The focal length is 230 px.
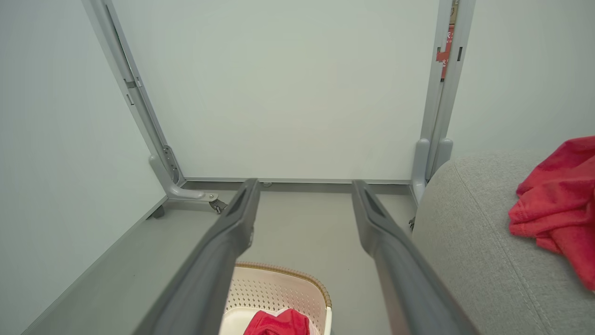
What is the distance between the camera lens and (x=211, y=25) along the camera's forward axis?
0.670 m

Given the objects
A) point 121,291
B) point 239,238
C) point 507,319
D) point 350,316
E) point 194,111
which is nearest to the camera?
point 239,238

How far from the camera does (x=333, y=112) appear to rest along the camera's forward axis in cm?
73.5

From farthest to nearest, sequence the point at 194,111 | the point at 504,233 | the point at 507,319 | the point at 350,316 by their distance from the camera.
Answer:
the point at 194,111, the point at 350,316, the point at 504,233, the point at 507,319

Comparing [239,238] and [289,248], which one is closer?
[239,238]

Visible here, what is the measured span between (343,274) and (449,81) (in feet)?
1.978

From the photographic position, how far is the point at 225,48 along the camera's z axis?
0.697m

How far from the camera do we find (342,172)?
838 mm

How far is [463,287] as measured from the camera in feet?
0.935

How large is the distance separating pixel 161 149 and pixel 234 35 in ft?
1.727

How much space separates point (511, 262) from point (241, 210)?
0.314m

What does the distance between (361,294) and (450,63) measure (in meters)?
0.646

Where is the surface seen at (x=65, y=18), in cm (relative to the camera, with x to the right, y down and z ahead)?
(-58.5, -37.7, 53.6)

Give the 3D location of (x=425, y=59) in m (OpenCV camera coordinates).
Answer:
(0.346, -0.293, 0.614)

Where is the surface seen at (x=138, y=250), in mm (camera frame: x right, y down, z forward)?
(-546, 286, 772)

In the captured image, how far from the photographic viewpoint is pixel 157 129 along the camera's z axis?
87.9 cm

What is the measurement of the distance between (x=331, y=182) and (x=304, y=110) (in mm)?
288

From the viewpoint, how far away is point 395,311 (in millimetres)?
62

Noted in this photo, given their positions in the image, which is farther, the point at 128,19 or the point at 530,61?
the point at 128,19

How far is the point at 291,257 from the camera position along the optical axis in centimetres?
67.4

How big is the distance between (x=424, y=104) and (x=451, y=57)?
13.5 centimetres

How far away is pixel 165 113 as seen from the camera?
0.854 metres

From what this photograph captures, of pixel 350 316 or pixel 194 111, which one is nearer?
pixel 350 316
